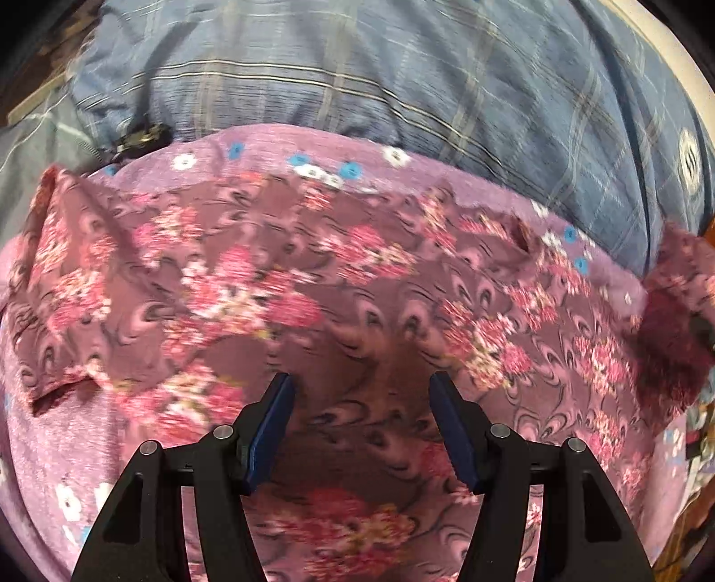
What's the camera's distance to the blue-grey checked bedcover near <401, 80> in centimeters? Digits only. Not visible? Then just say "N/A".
23.0
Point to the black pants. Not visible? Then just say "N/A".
N/A
